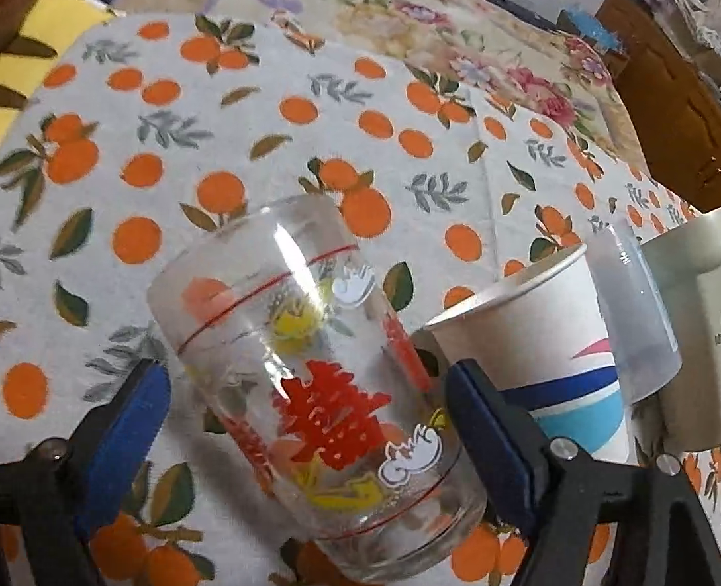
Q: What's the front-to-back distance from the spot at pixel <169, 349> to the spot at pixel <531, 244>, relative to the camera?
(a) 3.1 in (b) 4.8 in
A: a
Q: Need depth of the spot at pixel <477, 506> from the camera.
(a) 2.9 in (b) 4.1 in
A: b
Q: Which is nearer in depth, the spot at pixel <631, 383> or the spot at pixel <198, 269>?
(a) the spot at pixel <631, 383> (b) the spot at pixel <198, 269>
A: b
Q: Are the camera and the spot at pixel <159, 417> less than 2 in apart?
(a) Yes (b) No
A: b
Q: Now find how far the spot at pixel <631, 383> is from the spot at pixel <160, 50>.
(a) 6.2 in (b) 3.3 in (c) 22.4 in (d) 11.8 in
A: d
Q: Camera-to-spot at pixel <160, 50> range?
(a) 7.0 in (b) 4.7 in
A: a
